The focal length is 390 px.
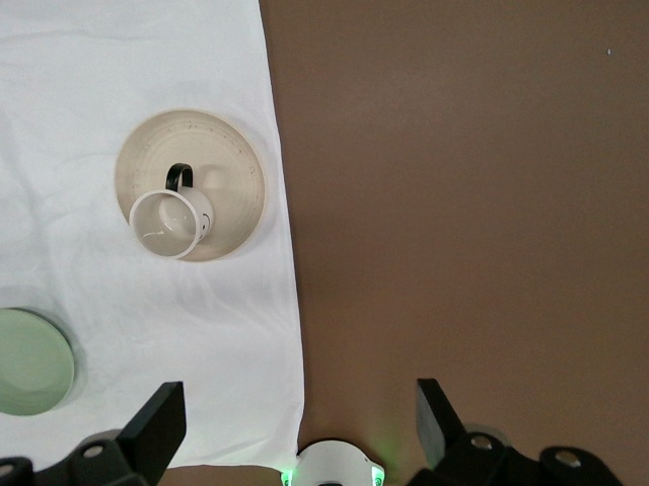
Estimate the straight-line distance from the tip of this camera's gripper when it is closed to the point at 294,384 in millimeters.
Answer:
543

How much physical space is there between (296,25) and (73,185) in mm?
415

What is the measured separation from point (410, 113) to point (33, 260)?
638mm

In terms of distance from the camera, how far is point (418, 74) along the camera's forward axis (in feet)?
1.82

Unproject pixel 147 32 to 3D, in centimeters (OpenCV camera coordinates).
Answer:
(-25.4, -30.0, 54.9)

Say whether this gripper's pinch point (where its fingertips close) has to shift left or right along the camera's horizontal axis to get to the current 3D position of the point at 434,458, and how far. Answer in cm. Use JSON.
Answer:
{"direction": "right", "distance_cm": 4.5}

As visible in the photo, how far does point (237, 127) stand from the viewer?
575 mm

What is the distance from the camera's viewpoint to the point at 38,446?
2.350ft

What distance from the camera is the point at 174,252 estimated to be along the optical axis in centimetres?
55.9

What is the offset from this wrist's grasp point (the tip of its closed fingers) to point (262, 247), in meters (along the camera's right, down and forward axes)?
(-0.091, -0.055, 0.453)

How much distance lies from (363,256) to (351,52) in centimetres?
30.0

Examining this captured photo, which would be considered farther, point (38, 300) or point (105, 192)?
point (38, 300)

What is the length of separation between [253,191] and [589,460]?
1.786 ft

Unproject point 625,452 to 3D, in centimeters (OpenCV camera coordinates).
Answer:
(52.8, 36.8, 69.1)

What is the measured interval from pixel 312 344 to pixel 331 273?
0.424 ft

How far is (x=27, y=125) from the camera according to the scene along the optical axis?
1.913 ft

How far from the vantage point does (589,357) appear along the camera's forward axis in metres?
0.65

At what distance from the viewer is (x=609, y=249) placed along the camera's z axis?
0.61m

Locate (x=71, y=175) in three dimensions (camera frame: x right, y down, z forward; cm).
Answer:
(-39.3, -10.6, 59.9)

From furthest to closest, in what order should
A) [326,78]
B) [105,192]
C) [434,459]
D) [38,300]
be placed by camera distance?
[38,300] → [105,192] → [326,78] → [434,459]

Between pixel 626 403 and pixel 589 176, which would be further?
pixel 626 403

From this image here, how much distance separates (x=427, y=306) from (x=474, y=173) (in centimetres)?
22.1

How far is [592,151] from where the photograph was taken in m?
0.57

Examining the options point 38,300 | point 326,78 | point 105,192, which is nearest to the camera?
point 326,78

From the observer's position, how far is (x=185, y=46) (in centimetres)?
55.2

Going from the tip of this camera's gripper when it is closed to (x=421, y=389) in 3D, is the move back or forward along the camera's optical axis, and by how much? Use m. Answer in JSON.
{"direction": "back", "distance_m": 0.023}

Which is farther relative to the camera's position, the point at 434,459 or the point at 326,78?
the point at 326,78
